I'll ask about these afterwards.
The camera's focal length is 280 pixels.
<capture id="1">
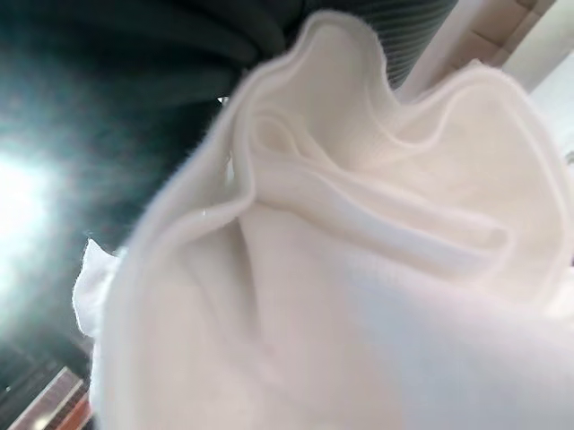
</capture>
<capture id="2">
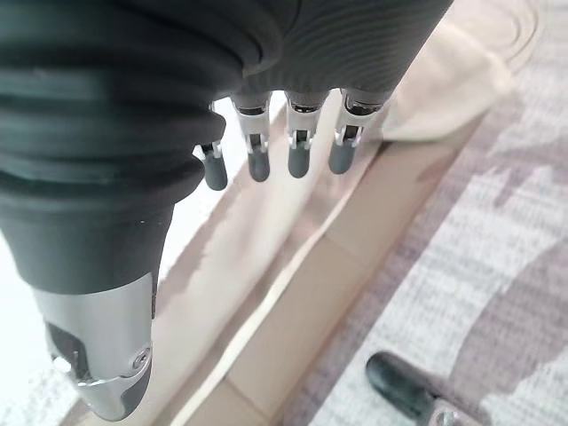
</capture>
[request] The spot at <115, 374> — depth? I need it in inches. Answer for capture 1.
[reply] Around 2.1 in.
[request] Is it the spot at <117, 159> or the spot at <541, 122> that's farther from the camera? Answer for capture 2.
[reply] the spot at <541, 122>
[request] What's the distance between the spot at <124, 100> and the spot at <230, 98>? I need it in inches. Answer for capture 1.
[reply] Approximately 0.8 in.
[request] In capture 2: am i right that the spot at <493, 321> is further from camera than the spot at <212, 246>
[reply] Yes.
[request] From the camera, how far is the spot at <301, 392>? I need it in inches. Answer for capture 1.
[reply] It's 2.6 in away.
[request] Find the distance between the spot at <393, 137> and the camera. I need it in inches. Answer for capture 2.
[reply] That's 15.2 in.
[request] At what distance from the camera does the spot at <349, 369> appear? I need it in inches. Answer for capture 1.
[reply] I'd estimate 2.7 in.
